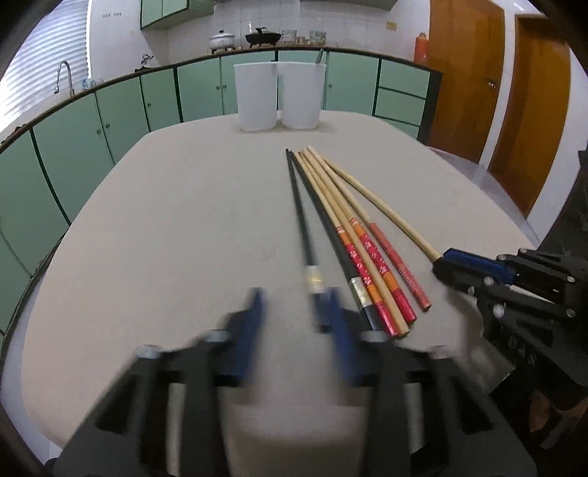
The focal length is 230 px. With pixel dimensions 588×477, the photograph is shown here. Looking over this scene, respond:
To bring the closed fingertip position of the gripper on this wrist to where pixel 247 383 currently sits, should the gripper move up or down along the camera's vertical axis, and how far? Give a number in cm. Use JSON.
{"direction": "down", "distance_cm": 3.6}

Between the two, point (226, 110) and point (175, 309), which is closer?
point (175, 309)

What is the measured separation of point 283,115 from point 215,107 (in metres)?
1.684

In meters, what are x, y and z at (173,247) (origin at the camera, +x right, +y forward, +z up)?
(-0.094, 0.156, -0.006)

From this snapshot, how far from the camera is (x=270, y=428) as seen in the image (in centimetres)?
7.6

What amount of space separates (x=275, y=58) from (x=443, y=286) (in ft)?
5.825

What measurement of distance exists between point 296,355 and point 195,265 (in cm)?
9.0

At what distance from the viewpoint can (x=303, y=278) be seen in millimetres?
140

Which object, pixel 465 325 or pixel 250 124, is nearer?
pixel 465 325

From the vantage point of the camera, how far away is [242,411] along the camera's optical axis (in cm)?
8.2

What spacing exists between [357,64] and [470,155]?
5.428ft

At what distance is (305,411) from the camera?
0.083 metres

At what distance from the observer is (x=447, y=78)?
1359 mm

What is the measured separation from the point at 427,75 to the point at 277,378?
1.842m

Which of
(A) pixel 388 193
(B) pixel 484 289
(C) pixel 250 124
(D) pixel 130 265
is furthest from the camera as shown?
(C) pixel 250 124

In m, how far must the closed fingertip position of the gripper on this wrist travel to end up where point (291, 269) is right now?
0.022

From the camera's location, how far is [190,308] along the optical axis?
4.76 inches

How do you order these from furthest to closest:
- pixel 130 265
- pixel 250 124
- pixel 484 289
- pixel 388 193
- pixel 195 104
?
1. pixel 195 104
2. pixel 250 124
3. pixel 388 193
4. pixel 130 265
5. pixel 484 289

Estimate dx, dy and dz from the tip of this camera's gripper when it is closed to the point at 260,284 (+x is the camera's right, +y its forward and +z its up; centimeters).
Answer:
(-2.1, 0.6, 0.7)

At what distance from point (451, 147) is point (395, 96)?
3.580ft

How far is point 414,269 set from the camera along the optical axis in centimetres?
14.5

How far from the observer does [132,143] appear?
4.004 ft

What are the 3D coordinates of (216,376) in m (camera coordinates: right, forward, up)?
(-0.027, 0.062, -0.046)

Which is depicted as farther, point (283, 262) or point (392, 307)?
point (283, 262)

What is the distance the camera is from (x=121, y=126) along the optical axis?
3.481ft

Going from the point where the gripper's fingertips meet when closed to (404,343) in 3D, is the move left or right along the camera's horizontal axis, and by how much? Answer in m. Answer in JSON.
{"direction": "right", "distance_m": 0.061}

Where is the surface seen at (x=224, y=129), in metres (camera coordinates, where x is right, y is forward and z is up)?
(-0.130, 0.367, 0.203)
